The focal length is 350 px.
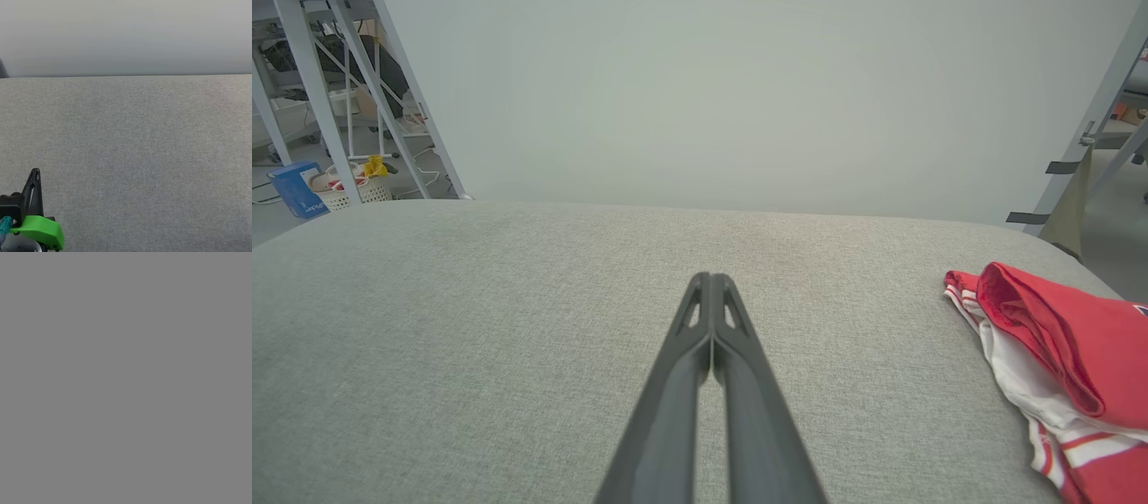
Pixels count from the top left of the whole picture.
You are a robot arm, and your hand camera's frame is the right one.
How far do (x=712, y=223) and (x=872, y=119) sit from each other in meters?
0.338

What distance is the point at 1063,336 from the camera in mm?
201

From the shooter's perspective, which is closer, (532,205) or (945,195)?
(532,205)

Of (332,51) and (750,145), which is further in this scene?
(332,51)

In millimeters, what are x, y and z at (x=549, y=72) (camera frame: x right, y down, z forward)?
(-271, -323, 616)

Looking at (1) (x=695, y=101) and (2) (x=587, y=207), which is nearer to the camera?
(2) (x=587, y=207)

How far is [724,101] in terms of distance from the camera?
58.2cm

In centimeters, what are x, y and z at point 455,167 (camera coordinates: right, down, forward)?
(-57.4, -19.6, 79.7)

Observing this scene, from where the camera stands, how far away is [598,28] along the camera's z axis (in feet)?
1.827

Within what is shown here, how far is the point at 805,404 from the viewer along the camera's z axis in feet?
0.722

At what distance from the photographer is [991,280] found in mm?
261

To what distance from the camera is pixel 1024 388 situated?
21.6 cm

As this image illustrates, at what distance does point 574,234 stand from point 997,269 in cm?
40.7

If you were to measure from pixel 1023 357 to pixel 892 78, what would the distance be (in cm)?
44.6

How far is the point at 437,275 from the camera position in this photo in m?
0.345

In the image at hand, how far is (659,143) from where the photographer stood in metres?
0.649

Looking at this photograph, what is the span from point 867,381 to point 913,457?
0.050 metres
